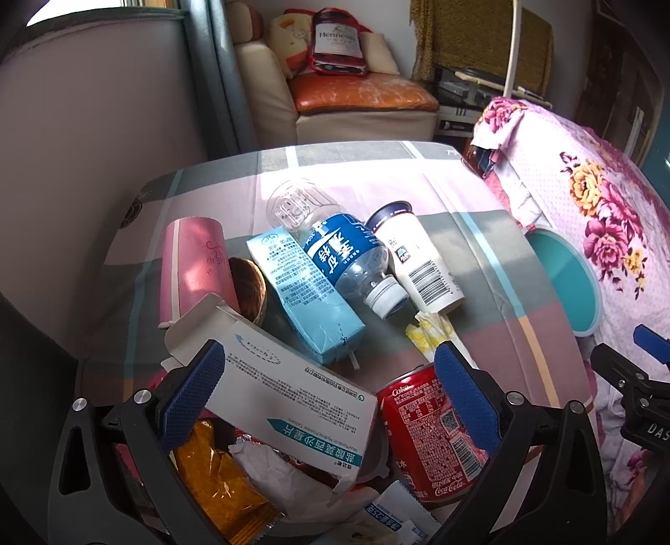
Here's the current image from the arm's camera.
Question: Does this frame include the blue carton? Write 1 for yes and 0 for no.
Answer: 1

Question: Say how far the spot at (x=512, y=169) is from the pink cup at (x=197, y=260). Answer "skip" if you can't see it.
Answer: Around 0.776 meters, point to point.

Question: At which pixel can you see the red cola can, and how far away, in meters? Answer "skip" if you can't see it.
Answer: (x=435, y=432), 0.125 meters

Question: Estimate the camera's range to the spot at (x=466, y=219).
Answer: It's roughly 0.296 meters from the lens.

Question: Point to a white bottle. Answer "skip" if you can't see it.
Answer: (x=418, y=260)

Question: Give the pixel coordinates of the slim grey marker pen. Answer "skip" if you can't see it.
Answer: skip

